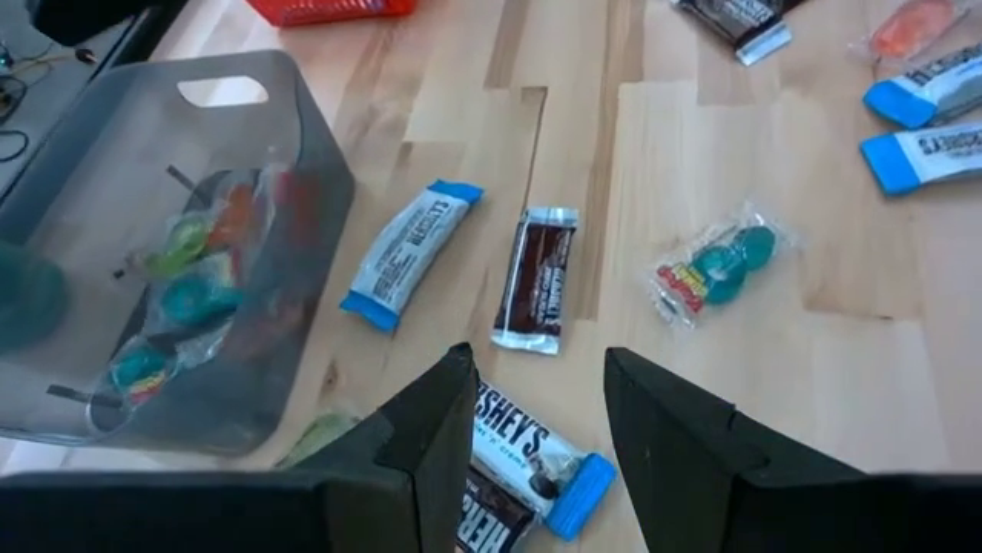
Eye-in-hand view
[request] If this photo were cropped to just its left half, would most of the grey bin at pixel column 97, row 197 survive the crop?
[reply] Yes.
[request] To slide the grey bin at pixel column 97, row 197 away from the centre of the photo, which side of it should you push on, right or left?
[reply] Right.
